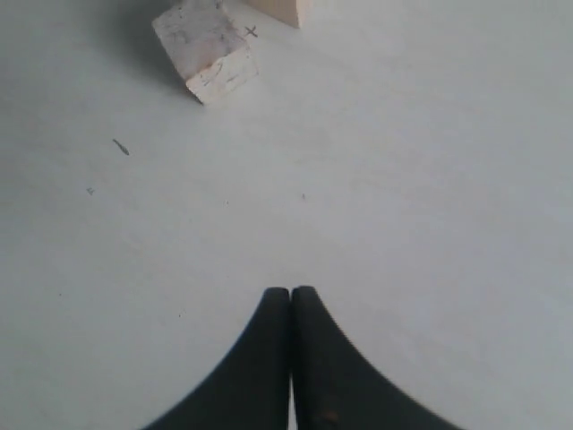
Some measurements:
point (558,362) distance from viewpoint (cm): 23.4
distance from point (558,362) to point (402,109) (cm): 15.9
point (546,321) → point (349,248) length (cm): 11.0
point-to-point distance point (450,364)–point (305,130) (cm): 15.2
